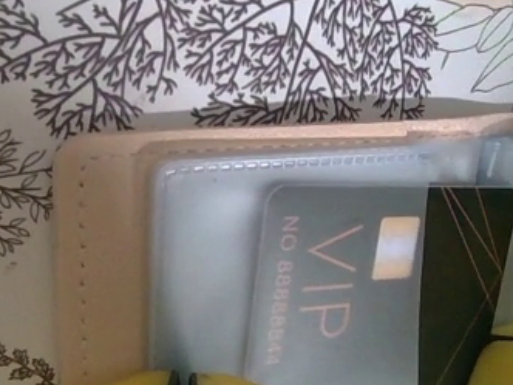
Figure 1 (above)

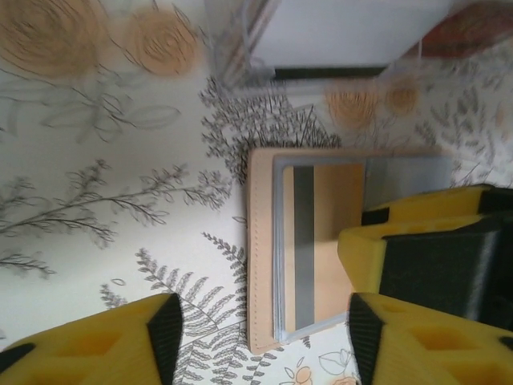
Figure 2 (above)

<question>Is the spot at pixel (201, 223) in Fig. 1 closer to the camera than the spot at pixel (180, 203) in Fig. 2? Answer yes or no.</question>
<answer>Yes</answer>
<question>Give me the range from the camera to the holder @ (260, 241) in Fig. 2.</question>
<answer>15.1 cm</answer>
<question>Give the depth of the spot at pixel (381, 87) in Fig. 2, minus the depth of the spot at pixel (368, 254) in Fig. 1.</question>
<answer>8.4 cm</answer>
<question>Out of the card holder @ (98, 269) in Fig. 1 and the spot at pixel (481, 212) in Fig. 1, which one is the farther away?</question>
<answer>The spot at pixel (481, 212) in Fig. 1</answer>
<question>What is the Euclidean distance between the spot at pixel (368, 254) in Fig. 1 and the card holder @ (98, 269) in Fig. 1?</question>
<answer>4.5 cm</answer>
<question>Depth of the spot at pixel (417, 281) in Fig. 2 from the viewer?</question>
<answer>11.7 cm</answer>
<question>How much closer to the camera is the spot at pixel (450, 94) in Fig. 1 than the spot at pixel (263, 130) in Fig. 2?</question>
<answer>3.8 cm</answer>
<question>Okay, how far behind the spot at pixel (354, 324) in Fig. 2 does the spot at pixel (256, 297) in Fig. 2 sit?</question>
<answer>6.4 cm</answer>
